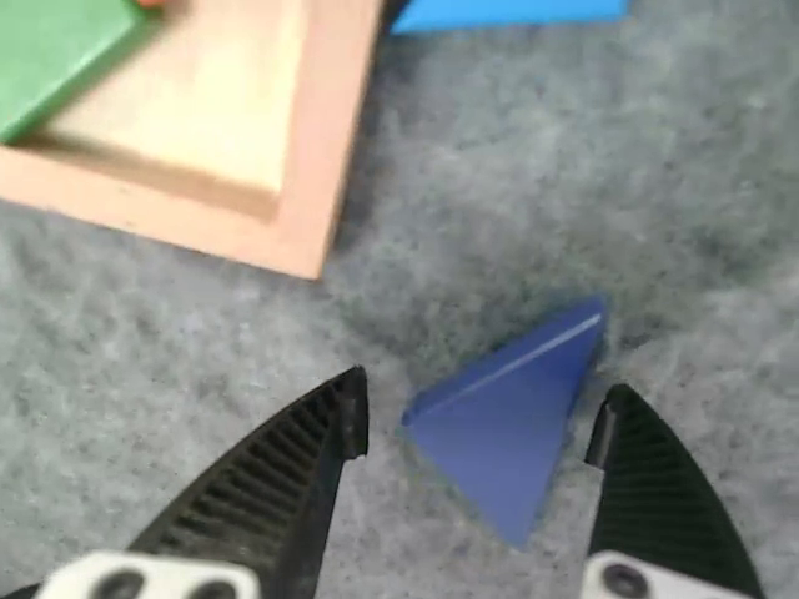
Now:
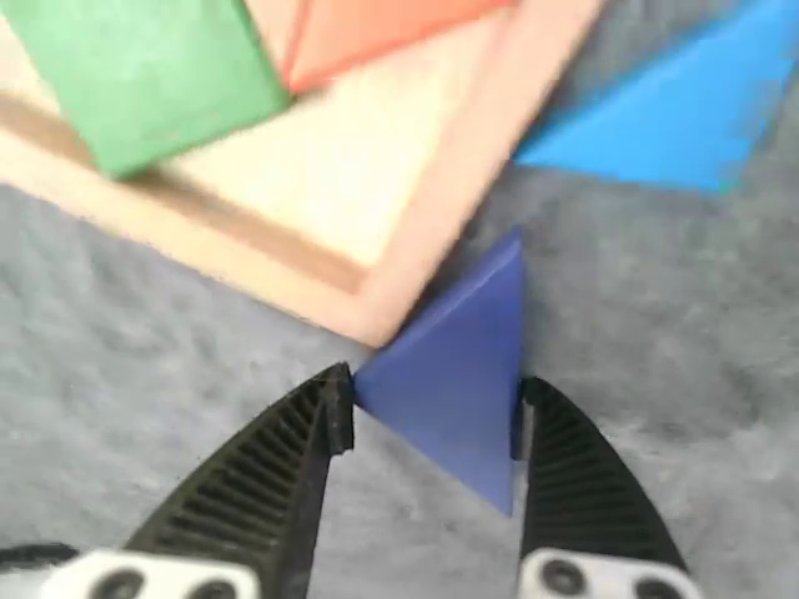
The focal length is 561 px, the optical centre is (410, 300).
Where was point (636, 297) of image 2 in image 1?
[563, 181]
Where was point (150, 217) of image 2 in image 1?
[47, 178]
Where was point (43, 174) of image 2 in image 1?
out of view
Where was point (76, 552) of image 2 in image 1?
hidden
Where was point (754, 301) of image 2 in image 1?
[686, 160]
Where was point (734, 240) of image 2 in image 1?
[647, 94]
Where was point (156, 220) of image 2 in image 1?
[53, 179]
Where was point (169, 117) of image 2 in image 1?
[41, 63]
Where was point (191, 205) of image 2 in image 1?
[86, 159]
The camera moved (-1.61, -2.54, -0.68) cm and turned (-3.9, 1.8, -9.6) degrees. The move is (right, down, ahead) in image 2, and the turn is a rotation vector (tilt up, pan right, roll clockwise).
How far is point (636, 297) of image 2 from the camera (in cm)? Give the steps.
In image 1: (563, 181)
Lens distortion: small
Without the rotation = (563, 181) rotated by (3.9, -1.8, 9.6) degrees = (567, 168)
Shift in y = 168 − 297 = -129 px
Pixels from centre = 168 − 300 = -132 px
Depth = (focal length × move down − pixels from centre × move ahead) ÷ shift = (561 × (-2.54) − (-132) × (-0.68)) ÷ (-129) = (-1424.94 − 89.76) ÷ (-129) = -1514.7 ÷ (-129) = 11.7 cm
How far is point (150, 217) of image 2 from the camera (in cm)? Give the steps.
In image 1: (47, 178)
Lens distortion: small
Without the rotation = (47, 178) rotated by (3.9, -1.8, 9.6) degrees = (43, 71)
Shift in y = 71 − 217 = -146 px
Pixels from centre = 71 − 300 = -229 px
Depth = (focal length × move down − pixels from centre × move ahead) ÷ shift = (561 × (-2.54) − (-229) × (-0.68)) ÷ (-146) = (-1424.94 − 155.72) ÷ (-146) = -1580.66 ÷ (-146) = 10.8 cm
